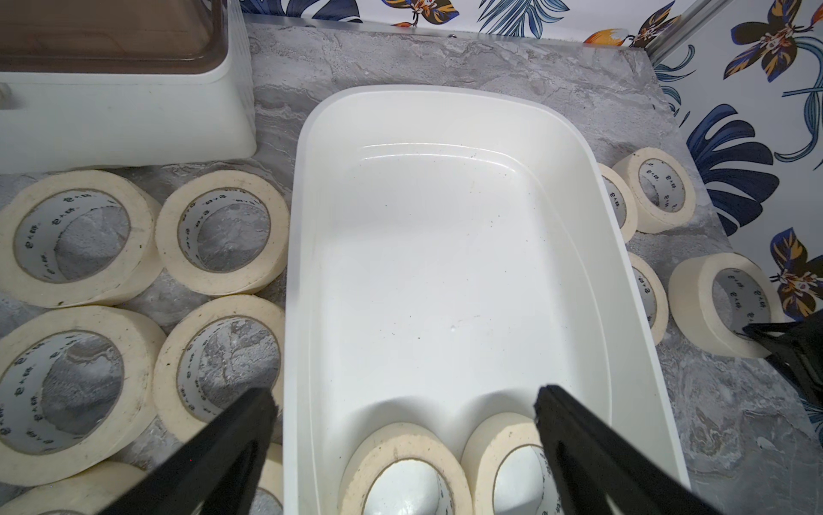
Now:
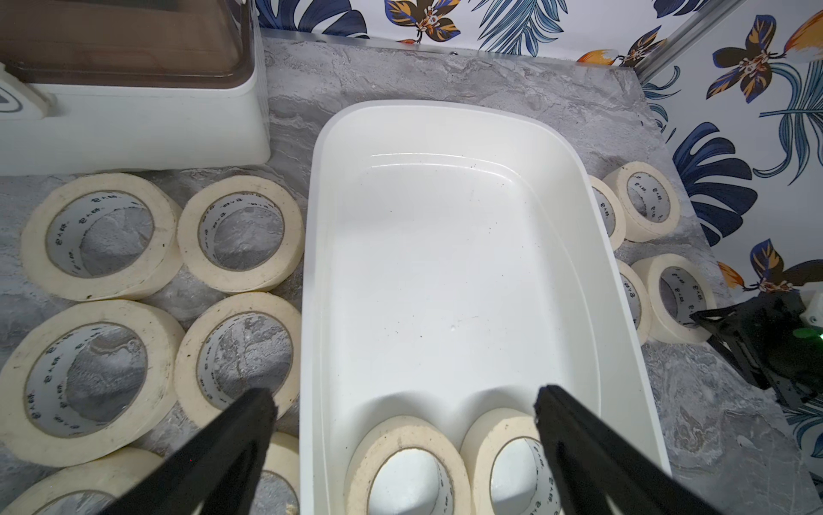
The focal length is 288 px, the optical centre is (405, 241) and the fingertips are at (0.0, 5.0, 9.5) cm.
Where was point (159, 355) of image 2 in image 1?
[136, 364]
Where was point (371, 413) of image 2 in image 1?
[366, 420]
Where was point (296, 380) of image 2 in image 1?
[281, 389]
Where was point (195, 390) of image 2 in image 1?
[176, 401]
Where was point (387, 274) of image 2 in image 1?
[382, 272]
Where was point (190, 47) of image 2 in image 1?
[153, 28]
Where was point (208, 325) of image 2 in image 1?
[189, 331]
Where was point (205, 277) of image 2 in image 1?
[185, 279]
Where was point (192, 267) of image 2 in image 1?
[171, 269]
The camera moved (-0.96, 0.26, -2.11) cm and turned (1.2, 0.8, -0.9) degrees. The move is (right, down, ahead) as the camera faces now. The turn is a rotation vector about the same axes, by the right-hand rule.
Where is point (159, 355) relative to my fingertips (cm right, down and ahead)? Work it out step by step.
Same point in image 1: (136, 364)
Lens distortion: small
Without the rotation = (136, 364) rotated by (-1.2, -0.8, 0.9) degrees = (124, 369)
Shift in x = 124 - 159 = -35 px
Pixels from centre = 124 - 405 = -281 px
Depth = (focal length * move right - pixels from centre * move ahead) / shift = (288 * (-0.96) - (-281) * (-2.11)) / (-35) = (-276.48 - 592.91) / (-35) = -869.39 / (-35) = 24.8 cm
Right of the camera ~ -21.2 cm
Down from the camera ~ 9.2 cm
Offset = (right, down, depth) - fingertips = (-21.2, 9.2, 24.8) - (0.0, 5.0, 9.5) = (-21.2, 4.2, 15.3) cm
Would the fingertips close on that exact spot? no
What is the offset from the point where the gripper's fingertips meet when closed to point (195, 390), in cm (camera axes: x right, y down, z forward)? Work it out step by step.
Same point in image 1: (176, 401)
Lens distortion: small
Without the rotation = (176, 401) rotated by (-1.2, -0.8, 0.9) degrees = (164, 407)
Shift in x = 164 - 195 = -31 px
Pixels from centre = 164 - 405 = -241 px
Depth = (focal length * move right - pixels from centre * move ahead) / shift = (288 * (-0.96) - (-241) * (-2.11)) / (-31) = (-276.48 - 508.51) / (-31) = -784.99 / (-31) = 25.3 cm
Right of the camera ~ -18.4 cm
Down from the camera ~ 12.3 cm
Offset = (right, down, depth) - fingertips = (-18.4, 12.3, 25.3) - (0.0, 5.0, 9.5) = (-18.4, 7.3, 15.8) cm
Would the fingertips close on that exact spot? no
